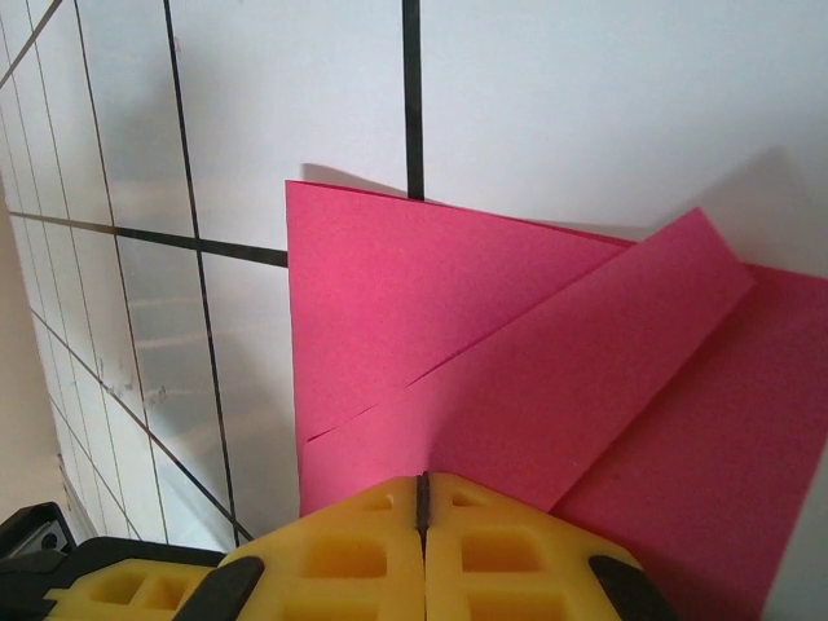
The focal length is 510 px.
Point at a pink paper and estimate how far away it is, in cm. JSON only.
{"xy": [522, 410], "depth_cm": 7.4}
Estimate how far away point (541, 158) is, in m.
0.067
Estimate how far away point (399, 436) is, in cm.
9.7
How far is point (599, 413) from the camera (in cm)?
6.6
